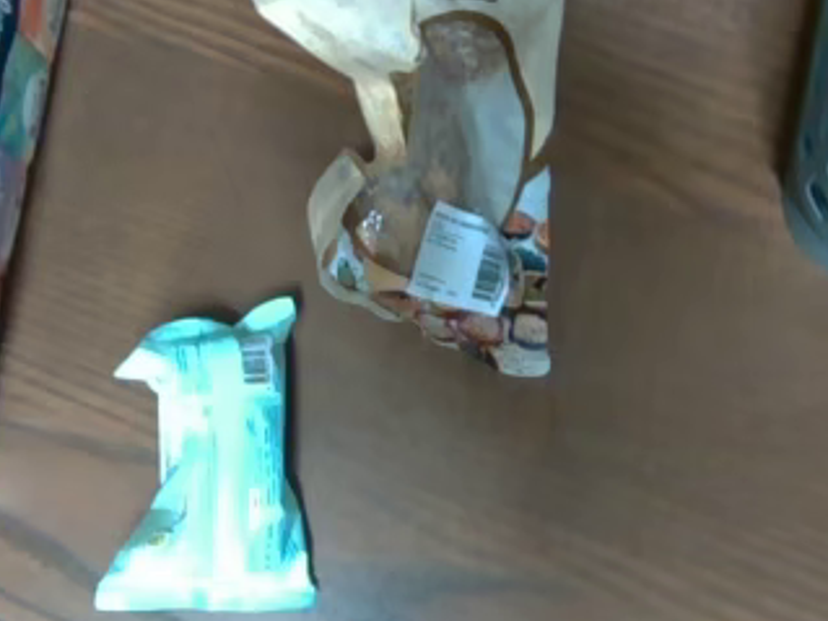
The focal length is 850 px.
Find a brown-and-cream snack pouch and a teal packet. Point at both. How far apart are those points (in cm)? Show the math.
Brown-and-cream snack pouch: pixel (426, 11), depth ≈ 35.4 cm
Teal packet: pixel (214, 557), depth ≈ 33.2 cm
Offset in the image plane ≈ 23.9 cm
Depth offset = 35.4 − 33.2 = 2.2 cm
Distance = √(offset in the image plane² + depth offset²) = √(23.9² + 2.2²) = 24.0 cm
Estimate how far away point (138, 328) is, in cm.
38.2
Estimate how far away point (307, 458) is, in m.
0.372
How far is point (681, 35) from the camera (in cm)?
41.0
